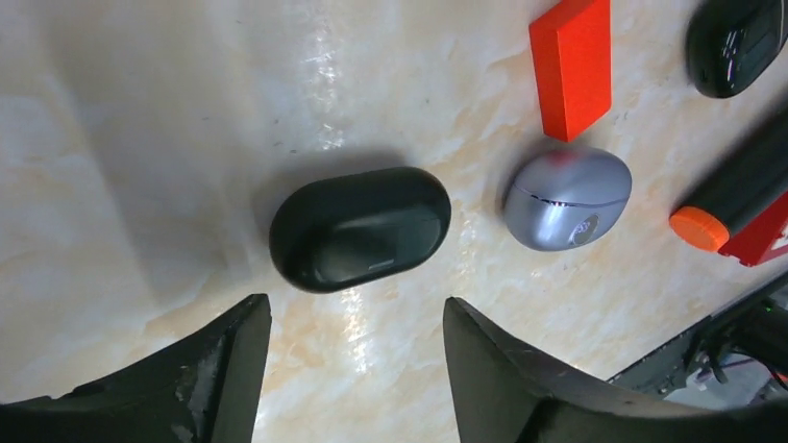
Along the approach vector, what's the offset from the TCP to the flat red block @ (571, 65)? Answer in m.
Around 0.076 metres forward.
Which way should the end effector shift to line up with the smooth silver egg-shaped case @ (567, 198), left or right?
Hmm, right.
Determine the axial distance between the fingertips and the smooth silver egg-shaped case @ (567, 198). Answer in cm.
I'd say 5.3 centimetres.
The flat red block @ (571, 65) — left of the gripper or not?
no
